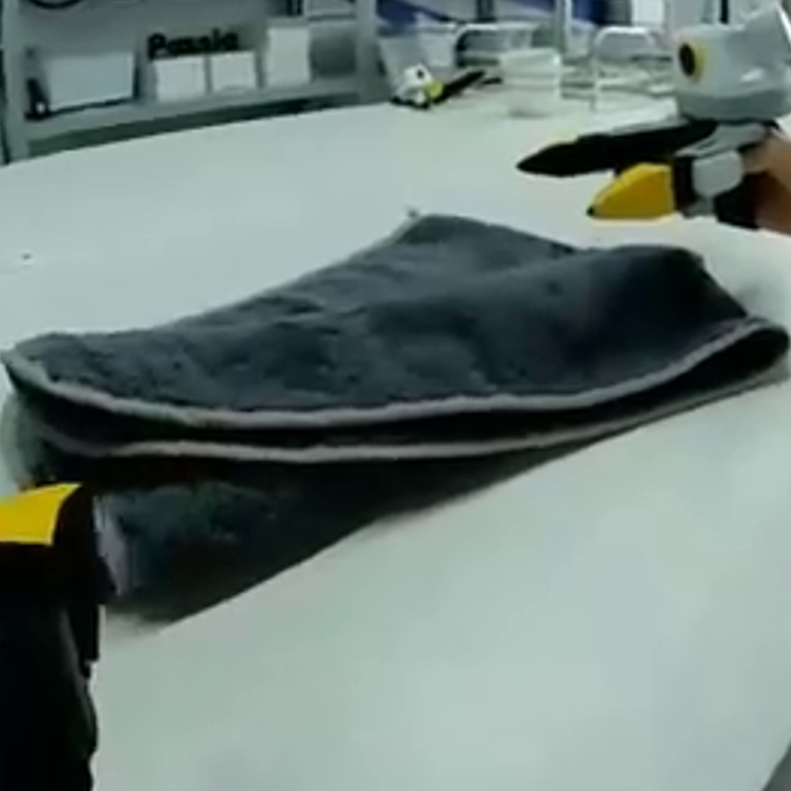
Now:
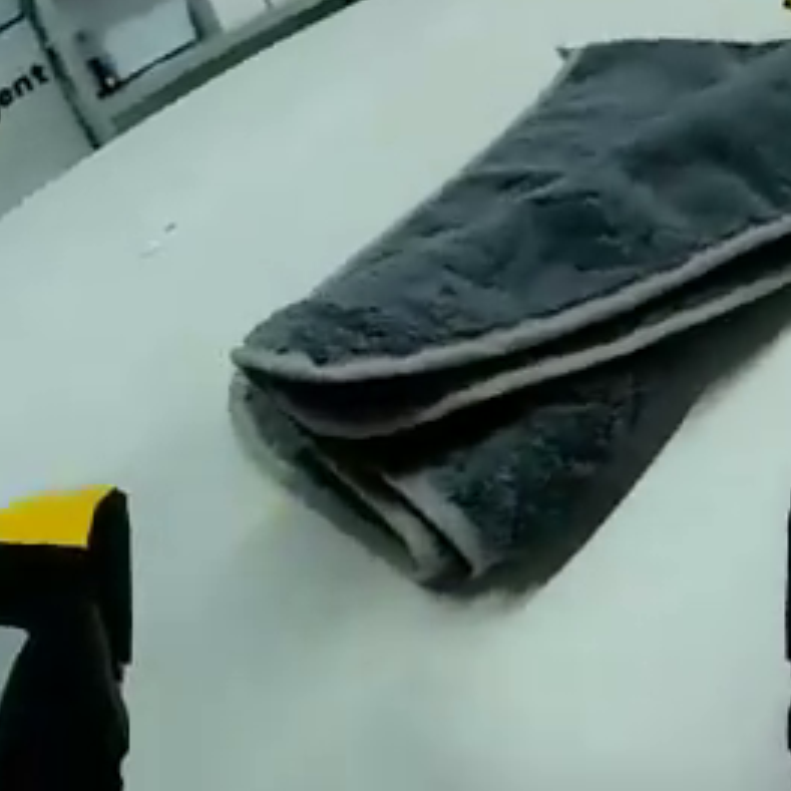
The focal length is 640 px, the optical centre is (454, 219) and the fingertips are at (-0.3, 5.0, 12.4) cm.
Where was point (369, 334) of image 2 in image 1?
[98, 371]
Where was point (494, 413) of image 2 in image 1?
[169, 469]
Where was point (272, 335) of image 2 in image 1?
[32, 346]
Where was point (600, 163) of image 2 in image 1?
[355, 310]
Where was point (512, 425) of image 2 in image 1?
[181, 484]
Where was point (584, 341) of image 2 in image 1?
[267, 440]
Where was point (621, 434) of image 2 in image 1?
[272, 524]
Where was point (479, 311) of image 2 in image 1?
[193, 388]
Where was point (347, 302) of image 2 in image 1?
[96, 346]
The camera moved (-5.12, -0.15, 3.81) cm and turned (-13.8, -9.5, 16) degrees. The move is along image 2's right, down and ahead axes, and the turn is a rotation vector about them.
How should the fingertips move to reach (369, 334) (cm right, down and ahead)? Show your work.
In image 1: (98, 371)
Lens distortion: too large to triangulate
Depth by eye ≈ 18.0 cm
Right of the camera = (x − centre x) × depth / focal length = (369 − 454) × 18.0 / 640 = -2.4 cm
Down from the camera = (y − centre y) × depth / focal length = (334 − 219) × 18.0 / 640 = 3.2 cm
Offset = (right, down, depth) − fingertips = (-2.4, 3.2, 18.0) − (-0.3, 5.0, 12.4) = (-2.1, -1.8, 5.6) cm
Is that point where the fingertips would close? no
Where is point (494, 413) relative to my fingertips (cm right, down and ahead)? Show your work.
In image 1: (169, 469)
Lens distortion: too large to triangulate
Depth by eye ≈ 17.9 cm
Right of the camera ≈ 1.2 cm
Down from the camera ≈ 5.6 cm
Offset = (right, down, depth) − fingertips = (1.2, 5.6, 17.9) − (-0.3, 5.0, 12.4) = (1.5, 0.6, 5.5) cm
Is that point where the fingertips would close? no
